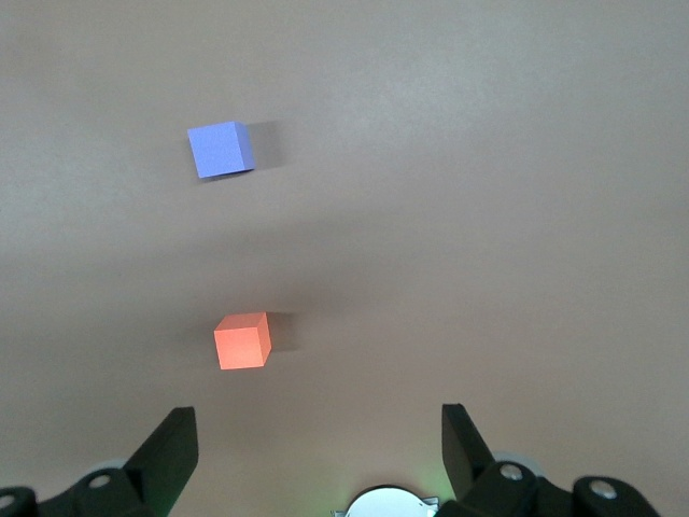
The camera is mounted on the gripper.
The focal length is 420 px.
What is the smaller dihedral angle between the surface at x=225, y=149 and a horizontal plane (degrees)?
1°
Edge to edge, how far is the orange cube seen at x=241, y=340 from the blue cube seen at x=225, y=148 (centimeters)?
20.2 cm
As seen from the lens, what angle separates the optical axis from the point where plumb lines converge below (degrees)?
14°
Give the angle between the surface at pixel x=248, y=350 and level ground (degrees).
1°
